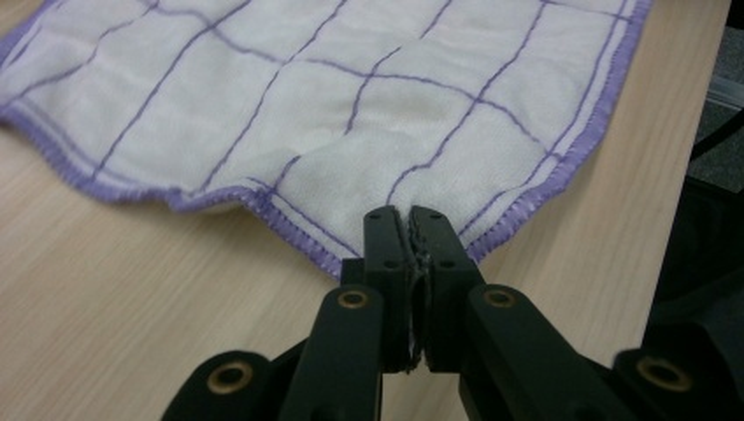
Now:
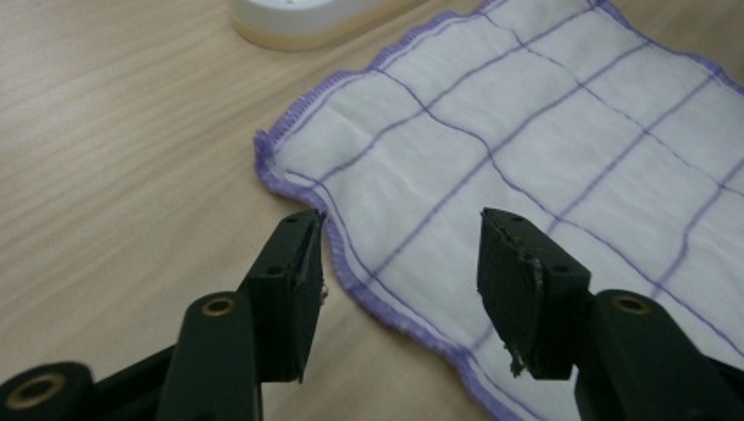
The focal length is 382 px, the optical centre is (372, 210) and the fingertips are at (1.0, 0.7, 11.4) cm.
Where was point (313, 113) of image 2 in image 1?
[30, 40]
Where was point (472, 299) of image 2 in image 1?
[181, 154]
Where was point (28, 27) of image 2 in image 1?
out of view
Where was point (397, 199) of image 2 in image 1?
[116, 93]
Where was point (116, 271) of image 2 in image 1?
out of view
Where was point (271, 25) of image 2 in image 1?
out of view
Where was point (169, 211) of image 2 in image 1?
out of view
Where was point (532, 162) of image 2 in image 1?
[260, 21]
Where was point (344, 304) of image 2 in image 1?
[70, 198]
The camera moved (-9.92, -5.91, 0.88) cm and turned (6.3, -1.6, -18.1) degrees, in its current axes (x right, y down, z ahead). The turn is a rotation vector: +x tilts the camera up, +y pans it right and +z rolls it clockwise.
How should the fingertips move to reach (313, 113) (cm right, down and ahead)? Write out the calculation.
In image 1: (30, 40)
Lens distortion: small
Corrected for the turn = (30, 40) rotated by (-6.3, 1.6, 18.1) degrees = (124, 3)
Shift in x = 124 - 313 = -189 px
Pixels from centre = 124 - 372 = -248 px
Depth = (focal length * move right - pixels from centre * move ahead) / shift = (382 * (-9.92) - (-248) * 0.88) / (-189) = (-3789.44 - (-218.24)) / (-189) = -3571.2 / (-189) = 18.9 cm
Right of the camera = (x - centre x) * depth / focal length = (313 - 372) * 18.9 / 382 = -2.9 cm
Down from the camera = (y - centre y) * depth / focal length = (113 - 210) * 18.9 / 382 = -4.8 cm
From the fingertips = (right, down, depth) - fingertips = (-2.9, -4.8, 18.9) - (1.0, 0.7, 11.4) = (-3.9, -5.5, 7.5) cm
Between the fingers? no
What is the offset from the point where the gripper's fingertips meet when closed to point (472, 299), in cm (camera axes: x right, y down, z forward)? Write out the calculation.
In image 1: (181, 154)
Lens distortion: small
Corrected for the turn = (181, 154) rotated by (-6.3, 1.6, 18.1) degrees = (217, 143)
Shift in x = 217 - 472 = -255 px
Pixels from centre = 217 - 372 = -155 px
Depth = (focal length * move right - pixels from centre * move ahead) / shift = (382 * (-9.92) - (-155) * 0.88) / (-255) = (-3789.44 - (-136.4)) / (-255) = -3653.04 / (-255) = 14.3 cm
Right of the camera = (x - centre x) * depth / focal length = (472 - 372) * 14.3 / 382 = 3.7 cm
Down from the camera = (y - centre y) * depth / focal length = (299 - 210) * 14.3 / 382 = 3.3 cm
From the fingertips = (right, down, depth) - fingertips = (3.7, 3.3, 14.3) - (1.0, 0.7, 11.4) = (2.7, 2.6, 2.9) cm
Between the fingers? no
